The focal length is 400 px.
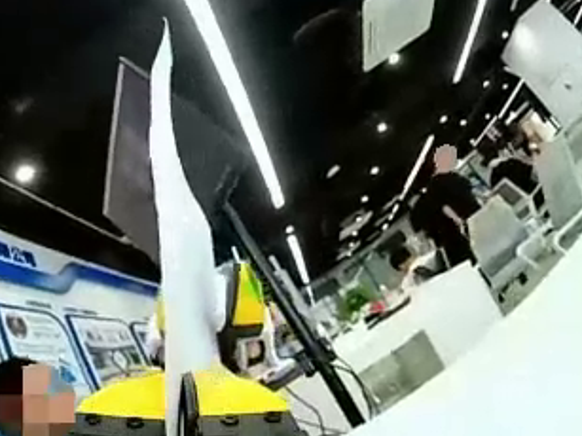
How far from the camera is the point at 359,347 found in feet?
6.23

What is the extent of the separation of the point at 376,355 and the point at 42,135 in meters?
2.56

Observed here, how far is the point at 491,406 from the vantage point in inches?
12.65

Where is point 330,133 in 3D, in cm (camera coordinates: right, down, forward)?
(50.4, -99.9, 474.8)

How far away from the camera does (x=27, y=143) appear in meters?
2.33

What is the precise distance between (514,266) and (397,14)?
2182mm

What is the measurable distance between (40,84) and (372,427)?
8.400 feet

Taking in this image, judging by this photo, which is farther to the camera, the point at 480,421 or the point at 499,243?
the point at 499,243

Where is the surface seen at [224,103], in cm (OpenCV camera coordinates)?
(-54.9, -98.9, 330.6)

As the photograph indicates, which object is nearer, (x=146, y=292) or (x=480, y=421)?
(x=480, y=421)

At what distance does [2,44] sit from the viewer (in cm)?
167.2

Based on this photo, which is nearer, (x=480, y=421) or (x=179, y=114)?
(x=480, y=421)

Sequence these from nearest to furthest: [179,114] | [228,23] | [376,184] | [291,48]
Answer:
[179,114] < [228,23] < [291,48] < [376,184]

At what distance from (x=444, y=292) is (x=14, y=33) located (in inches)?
108.54

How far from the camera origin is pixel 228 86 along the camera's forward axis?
2647 mm

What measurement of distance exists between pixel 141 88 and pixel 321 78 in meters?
3.24

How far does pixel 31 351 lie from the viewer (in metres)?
1.93

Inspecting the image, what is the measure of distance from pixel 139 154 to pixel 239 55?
2303 mm

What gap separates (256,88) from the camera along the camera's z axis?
11.022 feet

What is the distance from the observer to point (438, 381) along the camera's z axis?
521mm

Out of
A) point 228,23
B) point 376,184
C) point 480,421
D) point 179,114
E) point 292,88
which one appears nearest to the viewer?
point 480,421

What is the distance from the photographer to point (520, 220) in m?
2.75

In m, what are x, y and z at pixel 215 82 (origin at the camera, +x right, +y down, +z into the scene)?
(-0.581, -1.094, 3.046)
